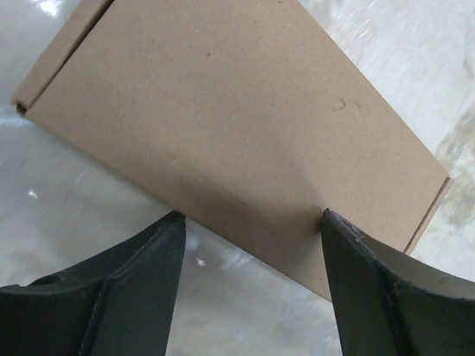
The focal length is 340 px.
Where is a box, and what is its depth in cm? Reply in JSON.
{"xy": [192, 77], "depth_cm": 12.5}
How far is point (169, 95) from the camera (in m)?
0.122
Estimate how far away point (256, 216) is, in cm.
14.4
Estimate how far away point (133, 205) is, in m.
0.167
